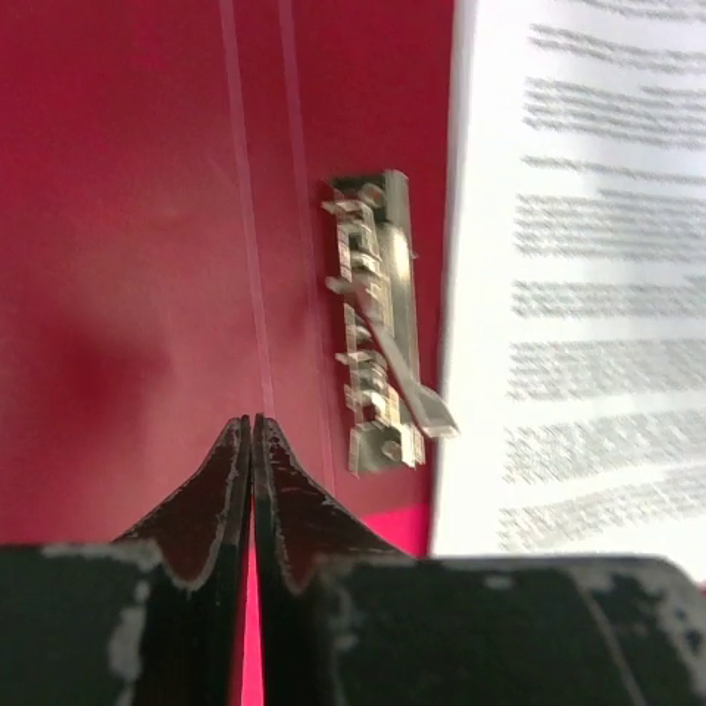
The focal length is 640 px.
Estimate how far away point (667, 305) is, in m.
0.252
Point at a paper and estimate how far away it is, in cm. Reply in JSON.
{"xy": [664, 121], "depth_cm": 23.8}
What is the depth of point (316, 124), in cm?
19.7
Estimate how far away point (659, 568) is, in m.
0.033
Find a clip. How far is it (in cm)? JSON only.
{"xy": [399, 411], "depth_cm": 21.6}
